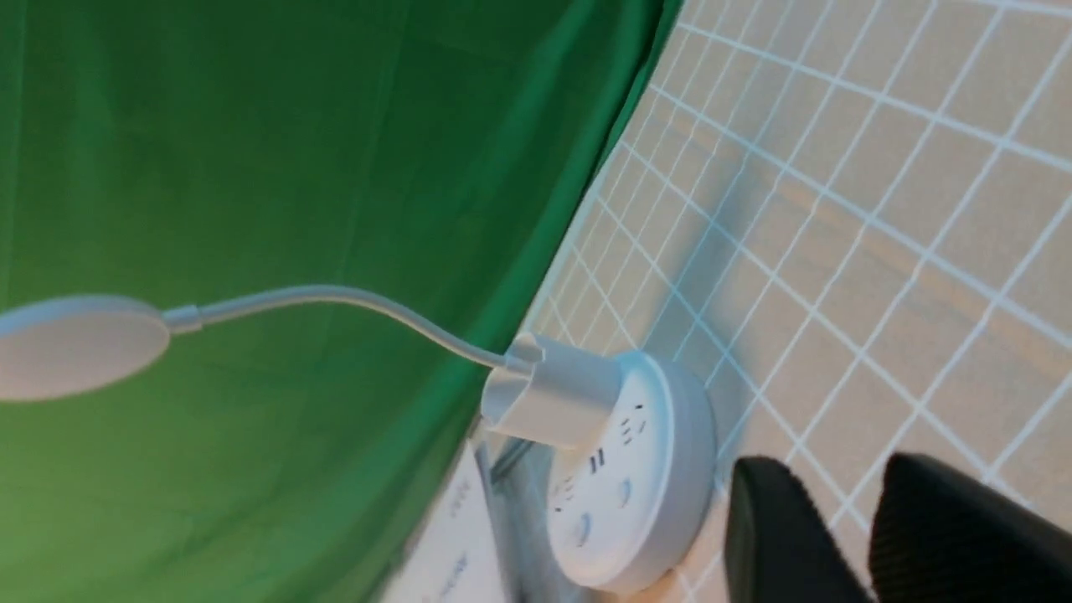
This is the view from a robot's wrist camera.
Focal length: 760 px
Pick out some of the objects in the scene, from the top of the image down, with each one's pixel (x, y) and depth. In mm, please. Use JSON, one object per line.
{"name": "green curtain", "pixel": [435, 157], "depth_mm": 594}
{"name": "white desk lamp", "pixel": [631, 434], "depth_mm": 395}

